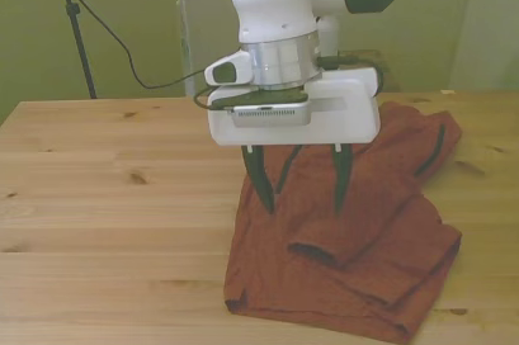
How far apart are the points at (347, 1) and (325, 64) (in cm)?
8.1
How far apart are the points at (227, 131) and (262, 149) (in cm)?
4.8
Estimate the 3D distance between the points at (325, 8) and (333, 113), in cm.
12.8
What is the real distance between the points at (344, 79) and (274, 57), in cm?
7.7
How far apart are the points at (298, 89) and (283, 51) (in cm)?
5.0
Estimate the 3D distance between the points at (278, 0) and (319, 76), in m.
0.093
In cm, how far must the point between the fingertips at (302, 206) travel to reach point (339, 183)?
6.6
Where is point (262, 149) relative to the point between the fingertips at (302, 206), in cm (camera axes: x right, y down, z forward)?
-5.1, -7.2, -1.2
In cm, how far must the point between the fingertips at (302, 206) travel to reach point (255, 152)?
9.1
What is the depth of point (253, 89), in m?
0.567
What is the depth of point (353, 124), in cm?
54.0
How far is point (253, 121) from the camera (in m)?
0.586
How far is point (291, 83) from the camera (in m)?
0.543
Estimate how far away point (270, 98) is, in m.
0.570
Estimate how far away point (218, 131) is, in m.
0.609
